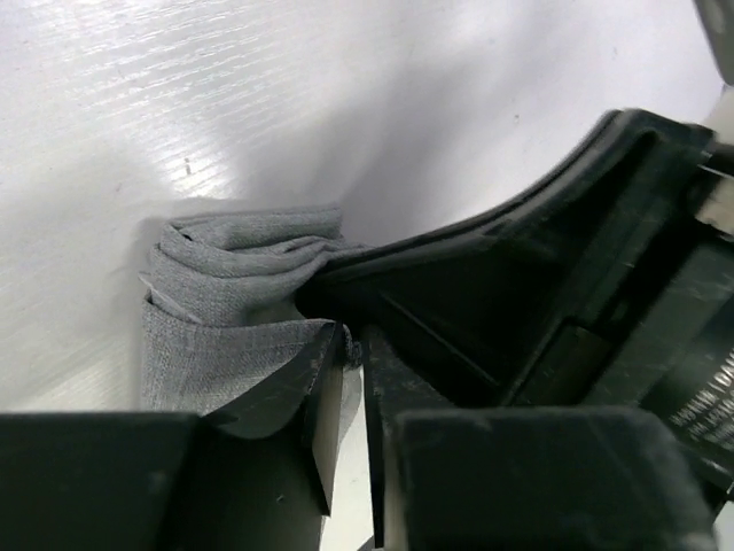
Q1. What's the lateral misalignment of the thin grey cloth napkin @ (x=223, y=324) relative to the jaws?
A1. Looks like 4.1 centimetres to the left.

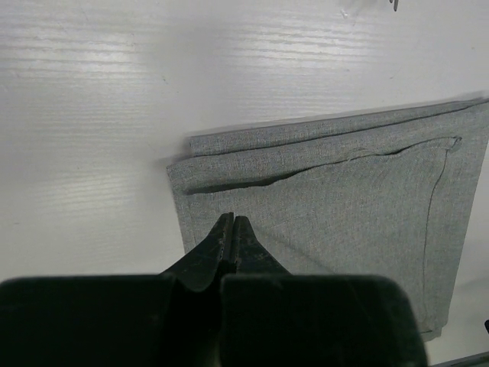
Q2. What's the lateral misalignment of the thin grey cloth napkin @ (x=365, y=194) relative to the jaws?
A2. Looks like 10.3 centimetres to the right.

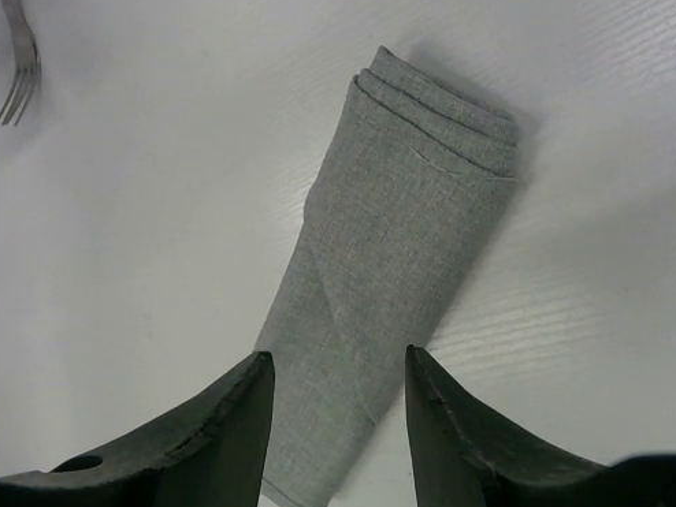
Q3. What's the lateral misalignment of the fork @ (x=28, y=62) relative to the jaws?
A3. Looks like 21.5 centimetres to the left.

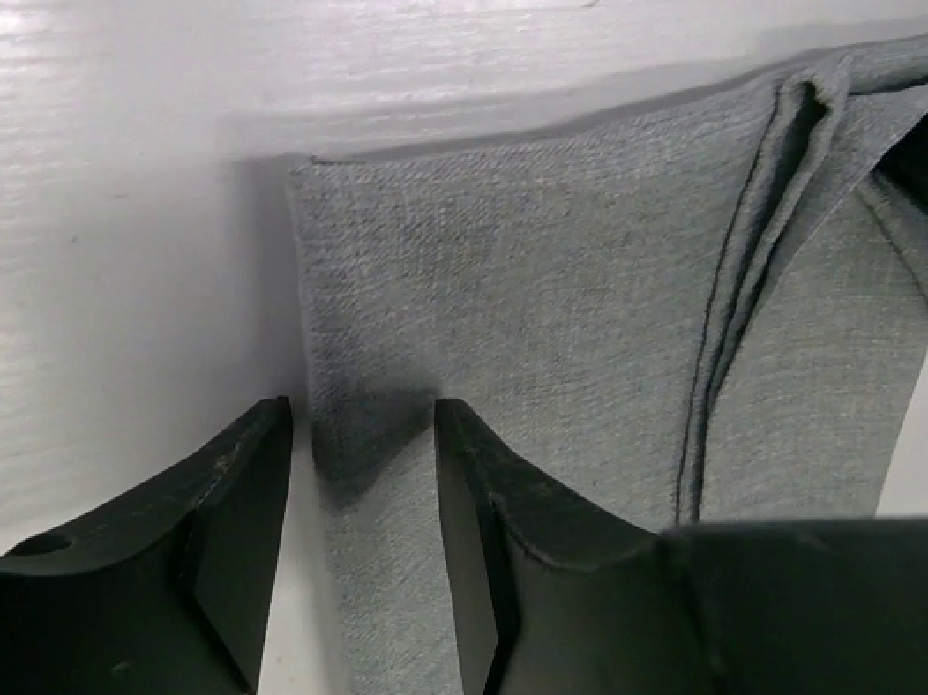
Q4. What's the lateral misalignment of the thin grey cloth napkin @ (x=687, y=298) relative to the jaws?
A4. Looks like 8.0 centimetres to the right.

